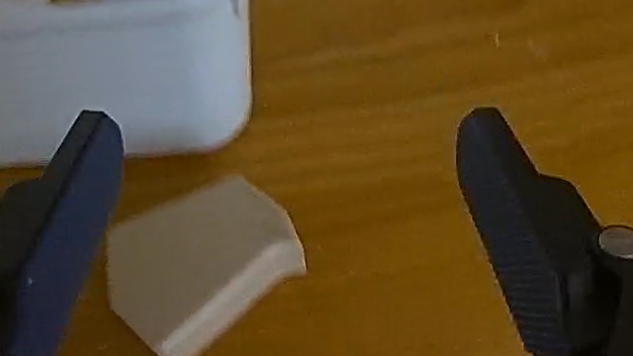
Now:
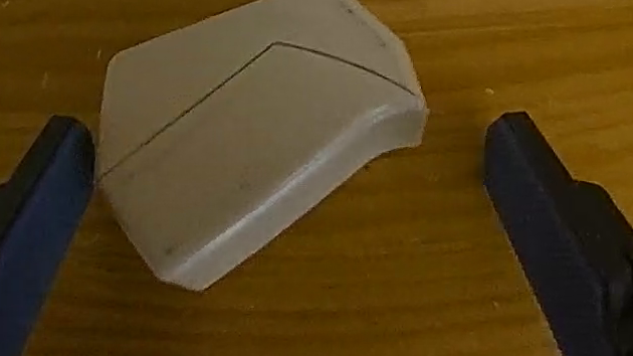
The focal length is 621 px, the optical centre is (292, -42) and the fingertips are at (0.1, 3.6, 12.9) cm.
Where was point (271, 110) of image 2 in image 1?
[208, 254]
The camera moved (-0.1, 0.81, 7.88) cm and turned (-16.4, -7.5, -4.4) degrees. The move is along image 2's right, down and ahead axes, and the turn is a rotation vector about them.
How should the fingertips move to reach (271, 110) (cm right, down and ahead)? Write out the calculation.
Match in image 1: (208, 254)
Lens distortion: too large to triangulate
Depth: about 10.5 cm
Right of the camera = (x - centre x) * depth / focal length = (271 - 292) * 10.5 / 621 = -0.4 cm
Down from the camera = (y - centre y) * depth / focal length = (110 - (-42)) * 10.5 / 621 = 2.6 cm
Offset = (right, down, depth) - fingertips = (-0.4, 2.6, 10.5) - (0.1, 3.6, 12.9) = (-0.5, -1.0, -2.4) cm
Between the fingers? maybe
